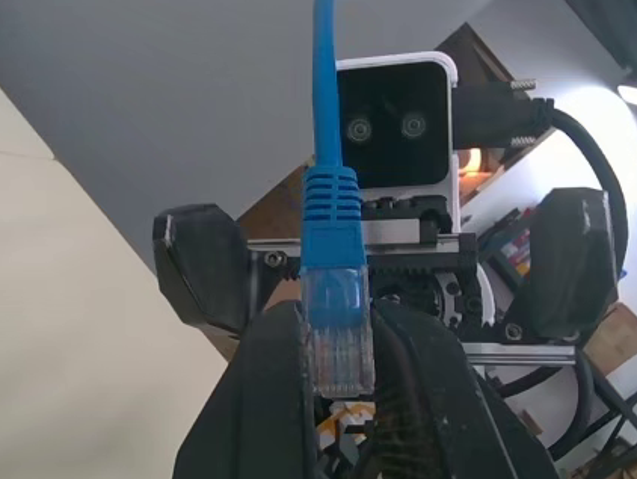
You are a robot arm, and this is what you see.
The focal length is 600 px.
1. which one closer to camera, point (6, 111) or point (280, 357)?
Point (280, 357).
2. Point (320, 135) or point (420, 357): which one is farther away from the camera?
Point (320, 135).
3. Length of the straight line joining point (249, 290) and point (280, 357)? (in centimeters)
11.7 cm.
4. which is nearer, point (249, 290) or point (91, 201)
Point (249, 290).
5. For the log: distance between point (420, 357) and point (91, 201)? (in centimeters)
62.3 cm.
